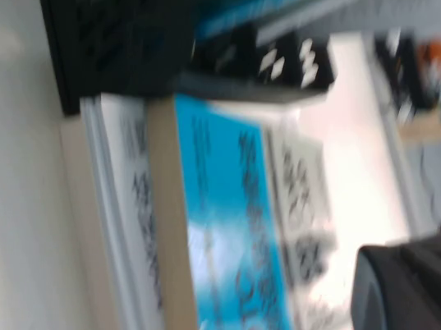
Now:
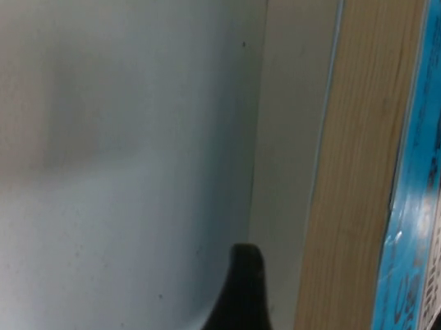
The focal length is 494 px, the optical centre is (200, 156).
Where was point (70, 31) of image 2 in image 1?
out of view
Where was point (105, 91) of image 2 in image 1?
out of view
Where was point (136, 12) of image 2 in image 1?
out of view
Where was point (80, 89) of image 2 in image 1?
out of view
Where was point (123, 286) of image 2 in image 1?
out of view
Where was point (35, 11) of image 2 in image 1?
out of view
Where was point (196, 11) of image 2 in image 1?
out of view
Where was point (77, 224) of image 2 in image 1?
out of view
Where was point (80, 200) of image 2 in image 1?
out of view
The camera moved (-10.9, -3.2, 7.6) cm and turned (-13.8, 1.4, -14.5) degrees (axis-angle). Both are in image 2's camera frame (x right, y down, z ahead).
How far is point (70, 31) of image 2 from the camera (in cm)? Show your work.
Same point in image 1: out of view, so can't triangulate
Estimated depth ≈ 13.3 cm
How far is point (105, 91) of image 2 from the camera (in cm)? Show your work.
Same point in image 1: out of view, so can't triangulate
Estimated depth ≈ 14.5 cm
